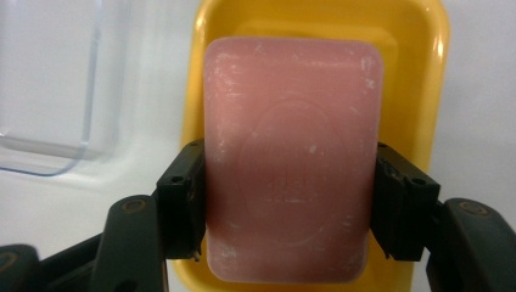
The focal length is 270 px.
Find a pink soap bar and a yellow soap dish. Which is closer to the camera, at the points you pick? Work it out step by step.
Pink soap bar: pixel (292, 151), depth ≈ 6.8 cm
Yellow soap dish: pixel (427, 73), depth ≈ 9.0 cm
Compare the depths: 6.8 < 9.0
Closer: pink soap bar
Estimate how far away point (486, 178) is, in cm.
12.1
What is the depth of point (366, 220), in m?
0.07
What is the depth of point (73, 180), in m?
0.15
